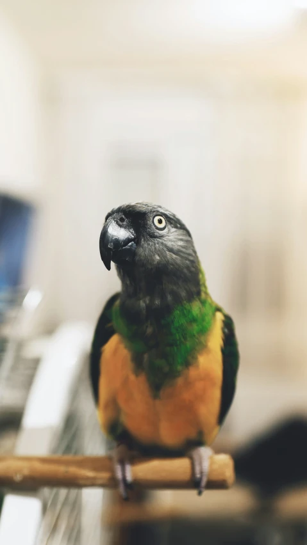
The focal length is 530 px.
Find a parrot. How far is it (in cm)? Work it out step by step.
Location: (159, 345)
Edge pixels: (149, 205), (200, 494)
Span in pixels = √((200 - 149)² + (494 - 205)²) = 293 px
Actual span ≈ 15.5 cm
Depth = focal length · actual span / span in pixels = 530 · 15.5 / 293 = 28.0 cm
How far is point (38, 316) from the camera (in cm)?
38.3
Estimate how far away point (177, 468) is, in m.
0.278
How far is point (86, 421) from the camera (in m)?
0.368
